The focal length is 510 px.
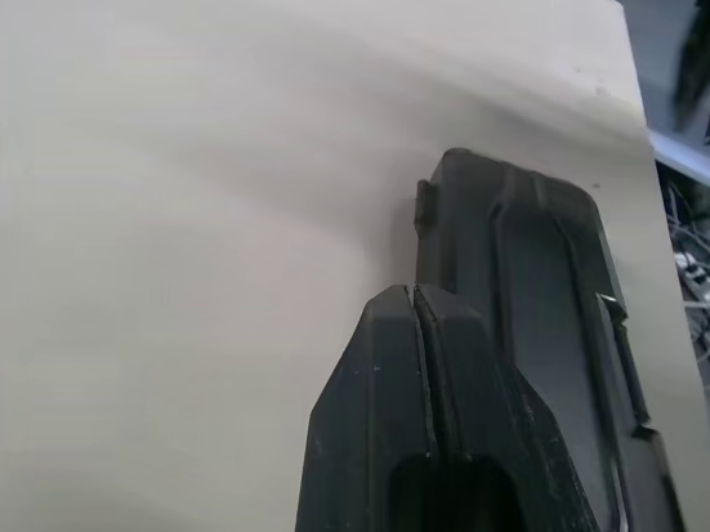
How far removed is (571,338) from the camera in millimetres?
178

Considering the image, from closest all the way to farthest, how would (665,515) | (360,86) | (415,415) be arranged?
(415,415), (665,515), (360,86)

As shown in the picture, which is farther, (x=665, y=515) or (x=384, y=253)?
(x=384, y=253)

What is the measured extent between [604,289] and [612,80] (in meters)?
0.307

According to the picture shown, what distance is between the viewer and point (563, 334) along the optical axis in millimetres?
178

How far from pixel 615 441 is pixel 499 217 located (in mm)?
93

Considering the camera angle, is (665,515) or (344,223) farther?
(344,223)

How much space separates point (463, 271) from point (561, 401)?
0.054 metres

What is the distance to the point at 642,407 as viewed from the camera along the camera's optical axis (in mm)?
169

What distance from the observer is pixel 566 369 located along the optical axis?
0.169 meters

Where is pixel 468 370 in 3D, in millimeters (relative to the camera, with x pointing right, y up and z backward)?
(14, -13, -65)

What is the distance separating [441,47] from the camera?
36.4cm

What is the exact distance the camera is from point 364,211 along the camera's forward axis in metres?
0.229

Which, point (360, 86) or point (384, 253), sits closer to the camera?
point (384, 253)

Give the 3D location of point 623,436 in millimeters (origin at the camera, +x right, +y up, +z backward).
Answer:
(84, -54, -158)

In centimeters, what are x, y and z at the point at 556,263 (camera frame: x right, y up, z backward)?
(8.0, 0.1, -20.0)

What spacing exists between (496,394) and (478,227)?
0.477 feet

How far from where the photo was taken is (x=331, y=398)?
6.5 centimetres

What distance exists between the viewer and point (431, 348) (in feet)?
0.223

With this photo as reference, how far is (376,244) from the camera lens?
0.220 meters

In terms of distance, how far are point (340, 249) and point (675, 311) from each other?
17.9 cm

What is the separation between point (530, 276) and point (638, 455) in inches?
2.72

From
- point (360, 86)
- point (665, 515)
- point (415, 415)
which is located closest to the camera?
point (415, 415)
